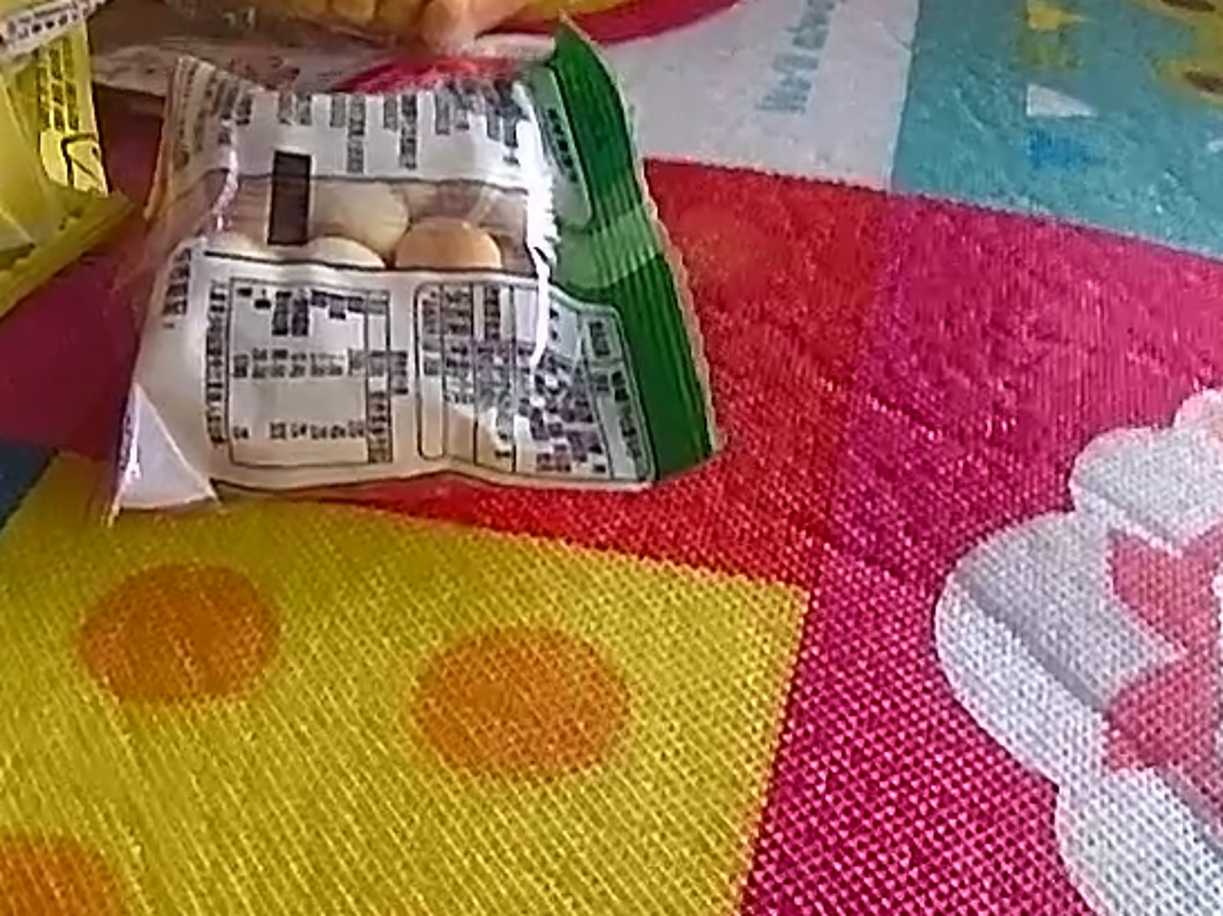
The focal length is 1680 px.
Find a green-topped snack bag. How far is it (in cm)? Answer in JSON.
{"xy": [389, 286], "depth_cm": 20.3}
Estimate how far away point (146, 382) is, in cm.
19.5
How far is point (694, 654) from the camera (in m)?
0.190
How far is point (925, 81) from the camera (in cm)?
30.0
